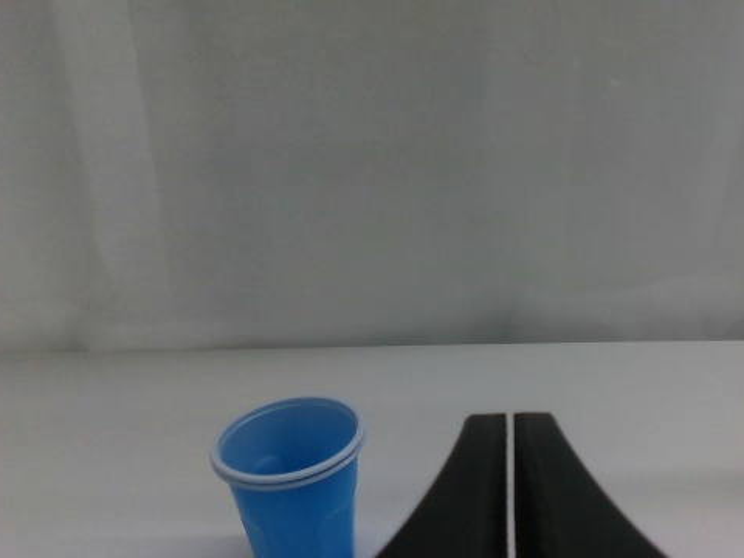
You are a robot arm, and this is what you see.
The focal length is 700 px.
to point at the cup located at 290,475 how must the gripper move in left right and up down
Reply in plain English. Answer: The offset is 9.1 centimeters to the left and 11.3 centimeters down.
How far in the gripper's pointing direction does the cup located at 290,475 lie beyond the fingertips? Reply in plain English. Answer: Approximately 15.7 centimeters.
